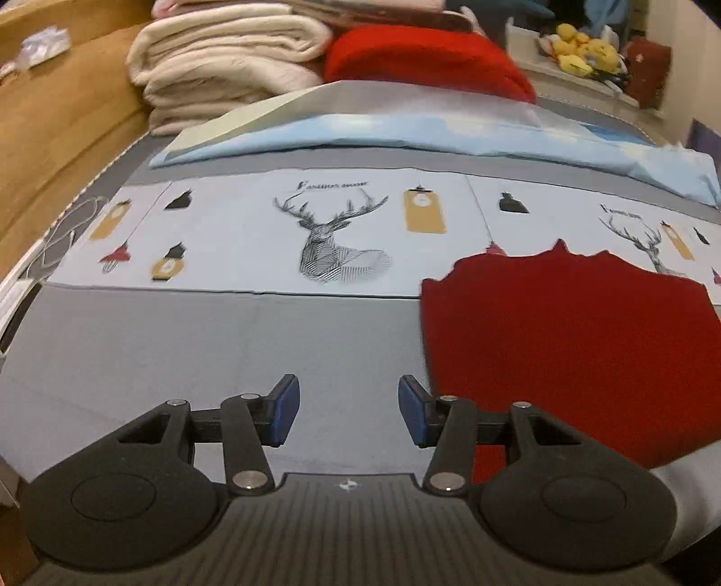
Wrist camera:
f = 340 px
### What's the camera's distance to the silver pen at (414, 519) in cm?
Silver pen not visible

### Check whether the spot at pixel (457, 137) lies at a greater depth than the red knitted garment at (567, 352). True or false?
True

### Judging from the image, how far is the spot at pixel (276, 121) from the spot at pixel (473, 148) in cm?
47.0

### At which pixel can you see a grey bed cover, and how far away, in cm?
(180, 352), 37.0cm

